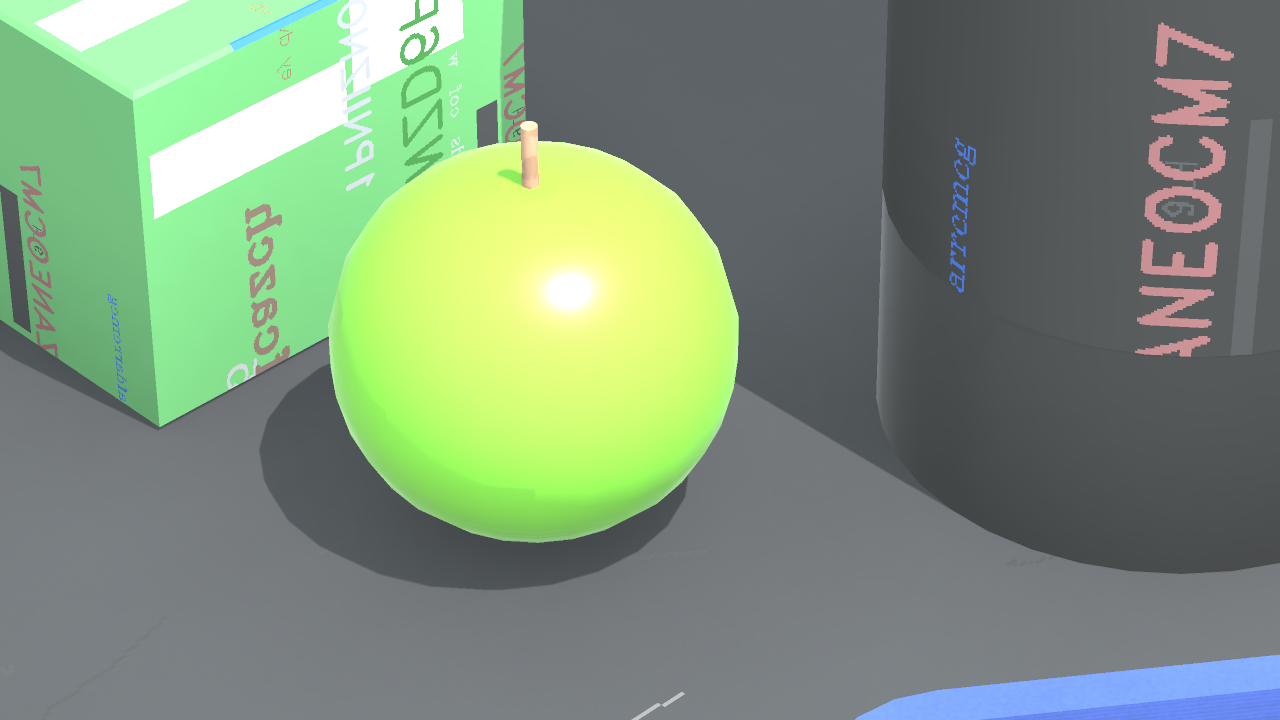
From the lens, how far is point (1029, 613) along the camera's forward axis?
2.243 ft

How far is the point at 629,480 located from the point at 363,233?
0.06m

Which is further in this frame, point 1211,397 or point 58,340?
point 58,340

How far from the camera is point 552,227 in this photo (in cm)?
66.8

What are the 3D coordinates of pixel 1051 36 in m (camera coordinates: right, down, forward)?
(0.057, -0.045, 0.644)

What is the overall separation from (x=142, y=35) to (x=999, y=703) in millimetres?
187

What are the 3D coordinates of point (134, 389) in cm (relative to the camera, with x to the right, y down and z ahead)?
(-7.9, 0.5, 72.1)

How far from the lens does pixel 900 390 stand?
0.71m

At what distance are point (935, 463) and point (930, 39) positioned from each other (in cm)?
7.3

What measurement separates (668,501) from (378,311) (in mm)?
62

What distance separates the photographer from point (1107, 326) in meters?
0.67

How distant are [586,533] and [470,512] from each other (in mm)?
20

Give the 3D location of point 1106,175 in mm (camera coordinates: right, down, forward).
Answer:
(66, -26, 652)

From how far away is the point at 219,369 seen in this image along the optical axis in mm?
725

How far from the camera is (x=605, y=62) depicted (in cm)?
80.7

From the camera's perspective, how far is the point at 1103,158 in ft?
2.13

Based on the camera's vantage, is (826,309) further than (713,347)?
Yes

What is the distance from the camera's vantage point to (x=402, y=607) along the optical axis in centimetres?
68.6

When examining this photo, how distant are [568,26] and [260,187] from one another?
0.386ft

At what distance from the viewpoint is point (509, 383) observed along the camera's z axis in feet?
2.17

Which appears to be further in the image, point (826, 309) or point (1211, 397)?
point (826, 309)
